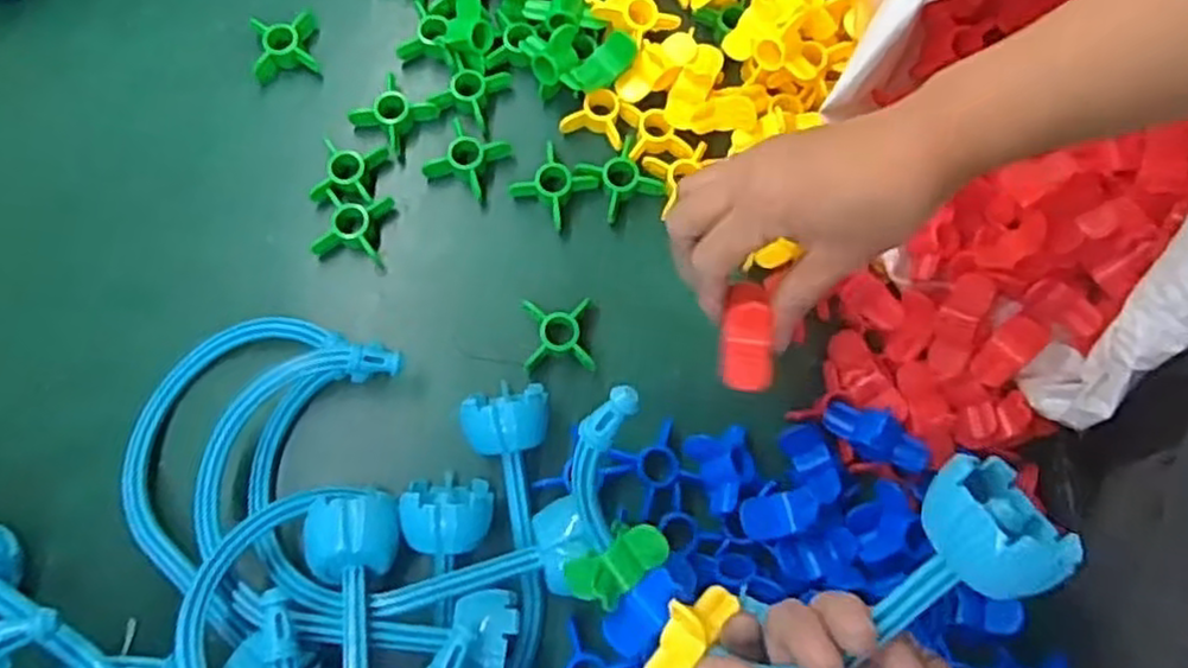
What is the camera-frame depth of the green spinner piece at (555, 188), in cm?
53.8
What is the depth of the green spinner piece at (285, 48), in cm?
56.1
